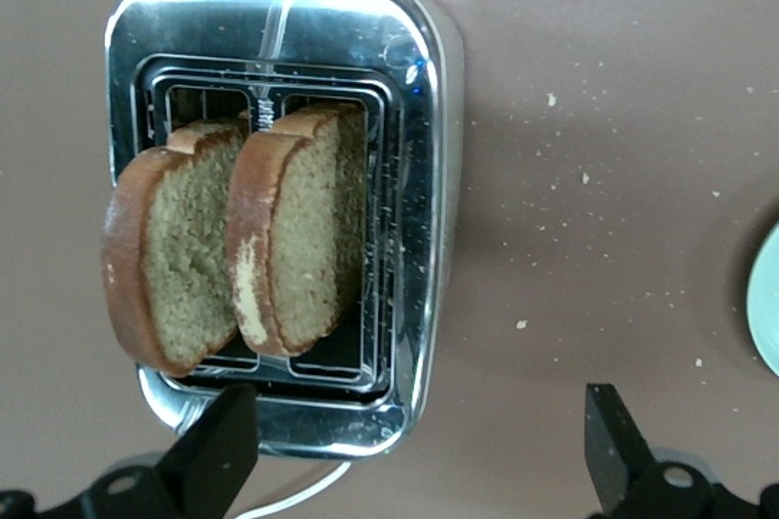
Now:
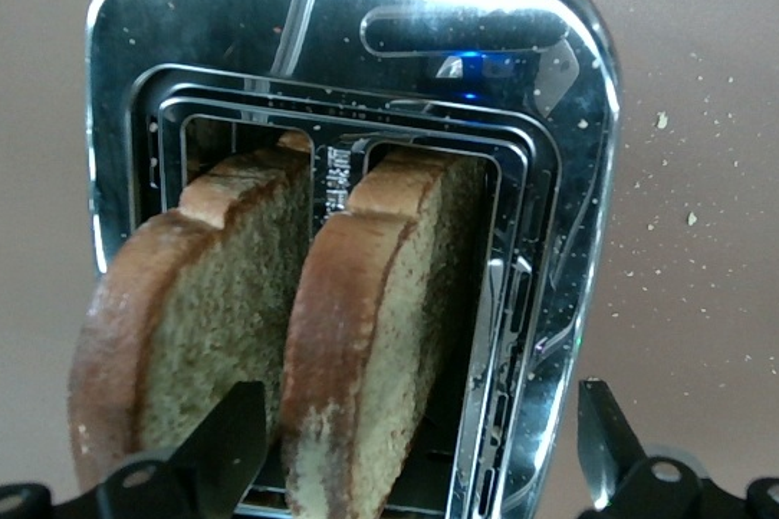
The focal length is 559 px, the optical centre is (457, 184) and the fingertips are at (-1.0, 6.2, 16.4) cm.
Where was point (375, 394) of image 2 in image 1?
[288, 245]
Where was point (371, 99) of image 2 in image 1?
[284, 68]
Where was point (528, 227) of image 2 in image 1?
[391, 148]
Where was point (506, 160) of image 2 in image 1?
[369, 101]
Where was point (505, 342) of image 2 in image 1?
[387, 232]
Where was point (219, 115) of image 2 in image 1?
[190, 85]
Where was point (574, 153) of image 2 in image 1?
[408, 92]
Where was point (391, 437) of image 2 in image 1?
[311, 294]
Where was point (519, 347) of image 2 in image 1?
[395, 233]
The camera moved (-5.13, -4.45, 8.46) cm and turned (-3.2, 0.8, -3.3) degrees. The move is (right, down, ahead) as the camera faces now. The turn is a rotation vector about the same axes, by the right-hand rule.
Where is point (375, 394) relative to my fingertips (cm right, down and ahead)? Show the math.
Same point in image 1: (288, 245)
Lens distortion: small
Without the rotation = (288, 245) rotated by (3.2, -0.8, 3.3) degrees = (278, 204)
Disparity in y = 204 - 394 = -190 px
Pixels from centre = 204 - 184 = 20 px
Depth = (focal length · move down - pixels from centre · move ahead) / disparity = (559 · (-4.45) - 20 · 8.46) / (-190) = (-2487.55 - 169.2) / (-190) = -2656.75 / (-190) = 14.0 cm
Right of the camera = (x - centre x) · depth / focal length = (375 - 457) · 14.0 / 559 = -2.1 cm
Down from the camera = (y - centre y) · depth / focal length = (394 - 184) · 14.0 / 559 = 5.3 cm
Offset = (right, down, depth) - fingertips = (-2.1, 5.3, 14.0) - (-1.0, 6.2, 16.4) = (-1.1, -0.9, -2.4) cm
Between the fingers? maybe
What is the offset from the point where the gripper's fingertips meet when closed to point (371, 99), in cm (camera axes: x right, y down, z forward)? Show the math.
Same point in image 1: (284, 68)
Lens distortion: small
Without the rotation = (284, 68) rotated by (3.2, -0.8, 3.3) degrees = (281, 24)
Disparity in x = 281 - 371 = -90 px
Pixels from centre = 281 - 457 = -176 px
Depth = (focal length · move right - pixels from centre · move ahead) / disparity = (559 · (-5.13) - (-176) · 8.46) / (-90) = (-2867.67 - (-1488.96)) / (-90) = -1378.71 / (-90) = 15.3 cm
Right of the camera = (x - centre x) · depth / focal length = (371 - 457) · 15.3 / 559 = -2.4 cm
Down from the camera = (y - centre y) · depth / focal length = (99 - 184) · 15.3 / 559 = -2.3 cm
Offset = (right, down, depth) - fingertips = (-2.4, -2.3, 15.3) - (-1.0, 6.2, 16.4) = (-1.4, -8.5, -1.1) cm
Between the fingers? no
